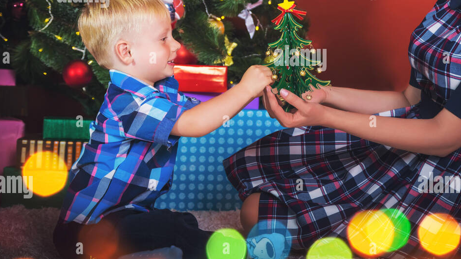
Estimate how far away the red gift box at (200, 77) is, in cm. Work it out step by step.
Edge pixels: (174, 77), (227, 78)
Actual size ≈ 17.9 cm
Size in the image = √((227 − 174)² + (78 − 77)²) = 53 px
Focal length ≈ 500 px
Distance = focal length × actual size ÷ size in the image = 500 × 17.9 ÷ 53 = 168.9 cm
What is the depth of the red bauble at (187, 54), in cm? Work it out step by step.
Edge pixels: (174, 60), (197, 60)
Actual size ≈ 8.8 cm
Size in the image = 197 − 174 = 23 px
Distance = focal length × actual size ÷ size in the image = 500 × 8.8 ÷ 23 = 191.3 cm
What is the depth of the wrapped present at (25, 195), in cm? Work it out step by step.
Edge pixels: (2, 175), (67, 184)
Actual size ≈ 22.2 cm
Size in the image = √((67 − 2)² + (184 − 175)²) = 66 px
Distance = focal length × actual size ÷ size in the image = 500 × 22.2 ÷ 66 = 168.2 cm
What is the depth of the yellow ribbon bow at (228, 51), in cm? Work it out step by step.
Edge pixels: (227, 36), (222, 65)
Actual size ≈ 11.3 cm
Size in the image = √((227 − 222)² + (65 − 36)²) = 29 px
Distance = focal length × actual size ÷ size in the image = 500 × 11.3 ÷ 29 = 194.8 cm
